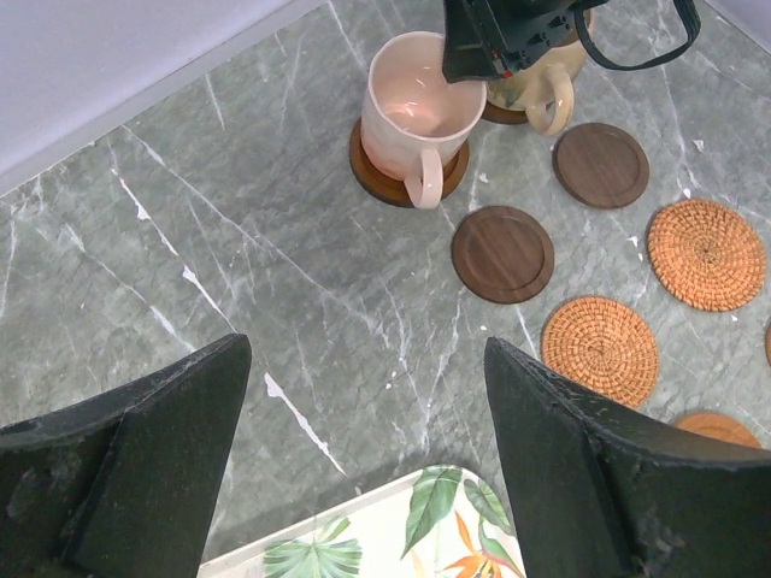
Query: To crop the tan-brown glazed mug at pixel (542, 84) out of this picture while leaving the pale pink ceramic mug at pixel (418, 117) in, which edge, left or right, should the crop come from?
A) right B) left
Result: A
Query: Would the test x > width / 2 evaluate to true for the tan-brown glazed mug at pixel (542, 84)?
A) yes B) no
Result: A
